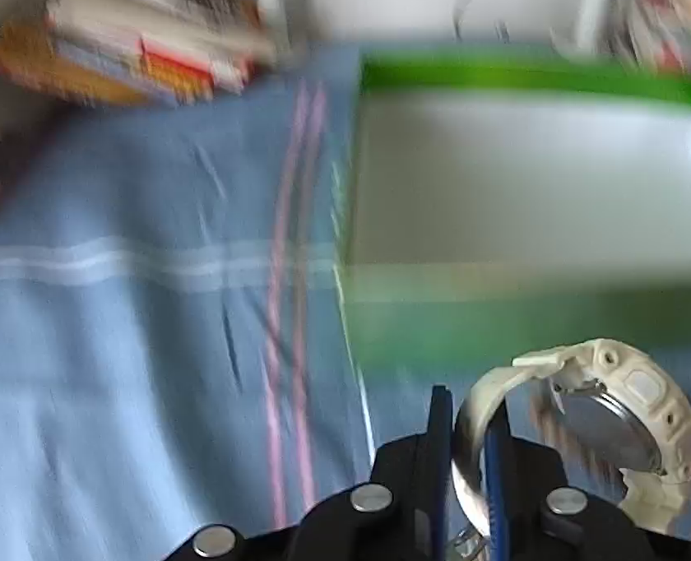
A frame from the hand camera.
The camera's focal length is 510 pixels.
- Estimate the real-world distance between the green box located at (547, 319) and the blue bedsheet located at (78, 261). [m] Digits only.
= 0.304
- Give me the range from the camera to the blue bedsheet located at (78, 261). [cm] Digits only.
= 32.4
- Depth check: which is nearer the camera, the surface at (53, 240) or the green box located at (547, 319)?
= green box located at (547, 319)
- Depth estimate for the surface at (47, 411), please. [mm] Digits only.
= 252
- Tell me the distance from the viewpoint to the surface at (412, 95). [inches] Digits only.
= 13.5
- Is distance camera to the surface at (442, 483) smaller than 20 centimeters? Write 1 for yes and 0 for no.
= 1
